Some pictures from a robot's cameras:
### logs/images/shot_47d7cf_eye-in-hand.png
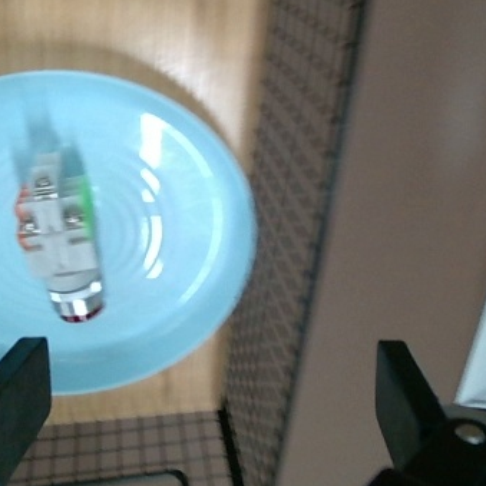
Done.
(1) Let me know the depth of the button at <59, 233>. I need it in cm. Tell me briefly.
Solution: 26.7 centimetres, roughly.
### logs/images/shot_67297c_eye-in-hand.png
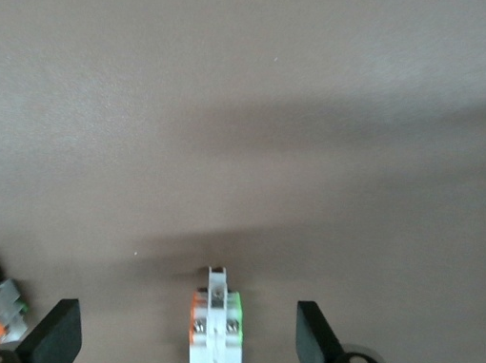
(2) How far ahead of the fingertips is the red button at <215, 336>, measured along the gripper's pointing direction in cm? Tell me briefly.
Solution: The red button at <215, 336>: 4.4 centimetres.
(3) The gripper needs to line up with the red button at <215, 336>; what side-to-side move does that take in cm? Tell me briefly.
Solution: Approximately 1.3 centimetres to the right.
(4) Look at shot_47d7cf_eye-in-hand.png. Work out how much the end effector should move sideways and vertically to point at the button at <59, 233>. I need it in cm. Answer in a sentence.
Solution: Slide 8.1 centimetres to the left and 1.8 centimetres up.
